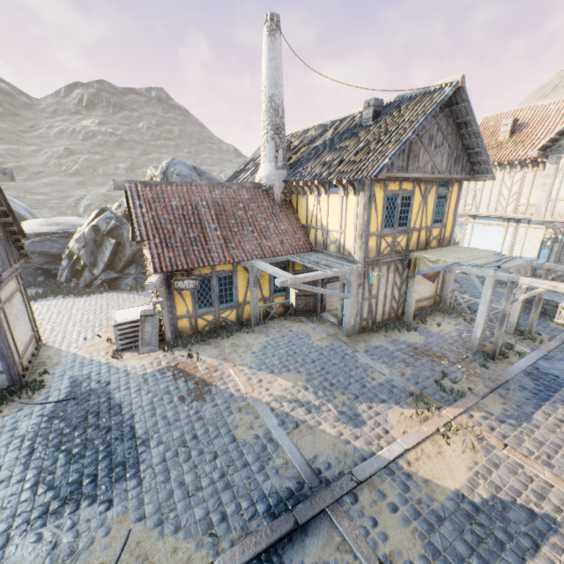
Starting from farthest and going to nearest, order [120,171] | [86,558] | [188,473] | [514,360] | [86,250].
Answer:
[120,171] > [86,250] > [514,360] > [188,473] > [86,558]

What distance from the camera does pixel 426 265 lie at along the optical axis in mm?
10812

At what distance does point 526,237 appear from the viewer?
52.3 ft

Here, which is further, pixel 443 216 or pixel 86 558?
pixel 443 216

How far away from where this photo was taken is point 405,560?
4.39m

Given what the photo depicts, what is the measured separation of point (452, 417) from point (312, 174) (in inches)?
360

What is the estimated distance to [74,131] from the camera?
72000mm

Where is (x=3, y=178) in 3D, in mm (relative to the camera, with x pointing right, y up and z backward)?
(-7936, 2946, -8023)

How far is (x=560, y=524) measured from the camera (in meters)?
4.86

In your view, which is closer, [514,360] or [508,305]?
[508,305]

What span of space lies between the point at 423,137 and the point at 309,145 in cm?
544

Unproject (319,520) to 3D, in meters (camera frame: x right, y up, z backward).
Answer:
(0.66, -4.20, -4.97)

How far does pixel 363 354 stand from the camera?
988cm

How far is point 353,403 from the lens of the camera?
765cm

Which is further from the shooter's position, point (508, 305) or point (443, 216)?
point (443, 216)

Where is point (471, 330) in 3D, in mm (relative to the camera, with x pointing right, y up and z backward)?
(7750, -1969, -11562)

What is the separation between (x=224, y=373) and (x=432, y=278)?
9.74 metres

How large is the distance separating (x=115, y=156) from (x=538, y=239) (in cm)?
8022

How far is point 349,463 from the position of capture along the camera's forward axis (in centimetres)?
596

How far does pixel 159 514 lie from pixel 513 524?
6192 millimetres

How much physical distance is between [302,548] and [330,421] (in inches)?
108

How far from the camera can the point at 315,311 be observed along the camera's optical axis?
12.8 metres

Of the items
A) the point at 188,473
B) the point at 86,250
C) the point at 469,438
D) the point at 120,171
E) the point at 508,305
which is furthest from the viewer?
the point at 120,171
